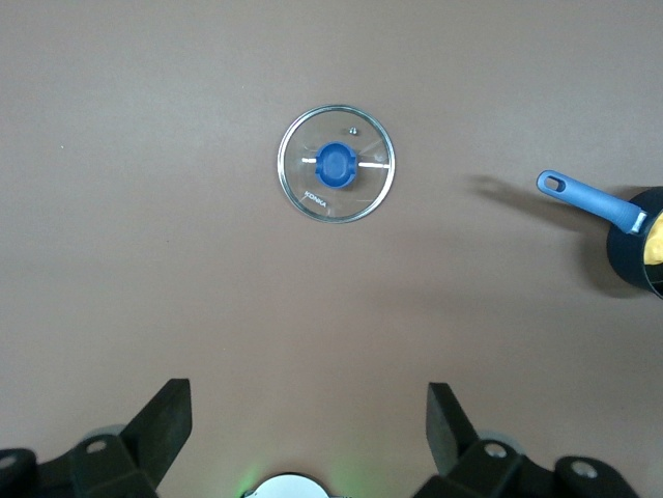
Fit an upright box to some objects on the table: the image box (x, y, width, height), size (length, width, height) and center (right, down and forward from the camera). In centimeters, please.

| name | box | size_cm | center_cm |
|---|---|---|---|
| glass pot lid | [278, 105, 117, 118] | [16.8, 16.8, 6.1] | [0.6, -11.9, 57.1] |

